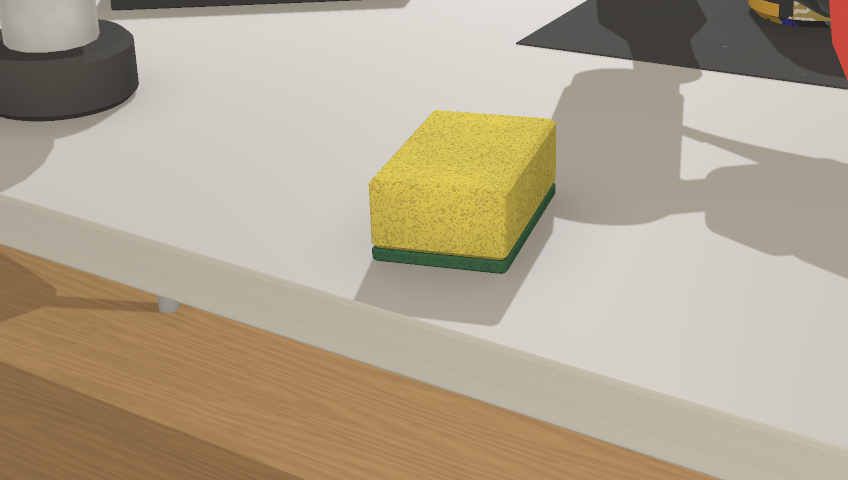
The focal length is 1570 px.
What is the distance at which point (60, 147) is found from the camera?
83.2cm

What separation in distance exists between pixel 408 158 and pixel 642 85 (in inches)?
9.54

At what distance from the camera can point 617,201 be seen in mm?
741

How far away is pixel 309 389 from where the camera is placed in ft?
6.511

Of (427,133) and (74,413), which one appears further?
(74,413)

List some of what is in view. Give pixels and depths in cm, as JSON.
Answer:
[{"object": "sponge", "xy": [464, 191], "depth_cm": 66.2}]

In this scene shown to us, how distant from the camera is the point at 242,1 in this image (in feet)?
3.516

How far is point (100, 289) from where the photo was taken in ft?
7.450

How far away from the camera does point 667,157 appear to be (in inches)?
31.10

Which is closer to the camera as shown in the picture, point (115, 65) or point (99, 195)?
point (99, 195)

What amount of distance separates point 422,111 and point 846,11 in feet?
0.818

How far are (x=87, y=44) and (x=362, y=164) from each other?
0.635ft

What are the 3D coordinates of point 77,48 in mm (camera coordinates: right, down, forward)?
(-193, -107, 875)

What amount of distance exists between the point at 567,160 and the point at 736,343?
20.5 centimetres

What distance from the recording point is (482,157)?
2.275ft

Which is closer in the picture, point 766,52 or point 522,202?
point 522,202

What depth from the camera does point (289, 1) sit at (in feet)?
3.519

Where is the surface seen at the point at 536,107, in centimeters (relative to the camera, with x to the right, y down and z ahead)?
(6.2, -7.3, 86.4)
